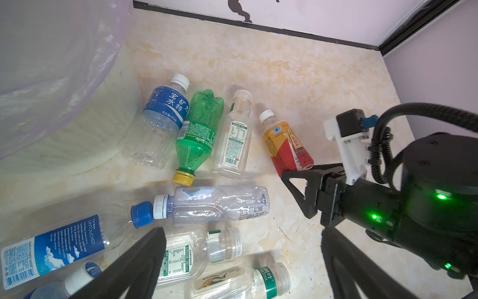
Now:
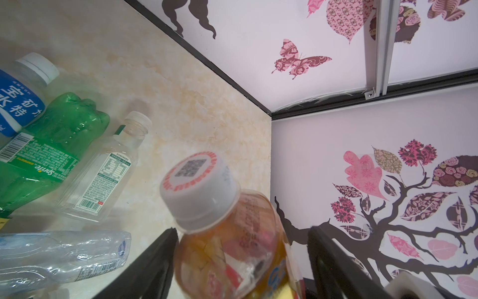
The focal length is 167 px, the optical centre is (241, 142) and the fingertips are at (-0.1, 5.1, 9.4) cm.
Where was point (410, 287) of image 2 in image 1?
out of view
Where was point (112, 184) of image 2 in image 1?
[240, 144]
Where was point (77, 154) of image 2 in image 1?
[213, 128]
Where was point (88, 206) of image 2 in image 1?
[230, 162]
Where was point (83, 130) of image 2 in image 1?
[211, 111]
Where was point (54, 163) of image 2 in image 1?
[203, 134]
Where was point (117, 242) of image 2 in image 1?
[258, 192]
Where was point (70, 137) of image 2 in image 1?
[206, 116]
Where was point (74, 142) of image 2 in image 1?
[208, 119]
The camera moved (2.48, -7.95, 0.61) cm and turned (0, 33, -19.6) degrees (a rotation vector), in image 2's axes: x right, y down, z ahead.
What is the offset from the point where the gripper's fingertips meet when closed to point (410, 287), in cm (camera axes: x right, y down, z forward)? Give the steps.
In image 1: out of view, so can't triangulate
Depth by eye ≈ 11.5 cm
Right of the camera ≈ 11.6 cm
Down from the camera ≈ 9.4 cm
Offset = (right, down, depth) - fingertips = (11.6, 9.4, 11.5) - (-0.1, 5.1, 9.4) = (11.7, 4.3, 2.1) cm
If I closed now, would that point be between the fingertips? no
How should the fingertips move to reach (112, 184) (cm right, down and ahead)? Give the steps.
In image 1: (240, 144)
Lens distortion: small
Corrected for the turn = (240, 144) rotated by (0, -33, 19.6) degrees = (133, 125)
Shift in y = 125 - 184 = -59 px
Pixels from centre = 125 - 142 = -17 px
Depth = (focal length * move down - pixels from centre * move ahead) / shift = (167 * (-7.95) - (-17) * 0.61) / (-59) = (-1327.65 - (-10.37)) / (-59) = -1317.28 / (-59) = 22.3 cm
Right of the camera ≈ -17.3 cm
Down from the camera ≈ 5.3 cm
Offset = (right, down, depth) - fingertips = (-17.3, 5.3, 22.3) - (-0.1, 5.1, 9.4) = (-17.2, 0.2, 12.9) cm
If I closed now, would that point be between the fingertips? no
